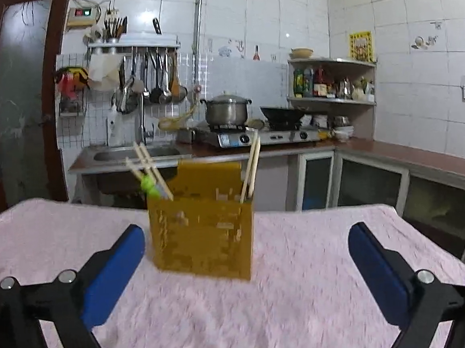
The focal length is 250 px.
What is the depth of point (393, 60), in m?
1.60
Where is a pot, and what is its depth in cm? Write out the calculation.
Position in the image: (225, 110)
Edge pixels: (205, 109), (246, 110)
Size in pixels = √((246 − 205)² + (110 − 109)²) = 41 px
True size ≈ 23.2 cm
Depth = focal length × true size / size in pixels = 250 × 23.2 / 41 = 141.5 cm
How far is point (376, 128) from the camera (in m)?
1.83
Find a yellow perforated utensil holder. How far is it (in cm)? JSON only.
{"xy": [200, 232], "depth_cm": 32.8}
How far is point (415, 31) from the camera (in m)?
1.37
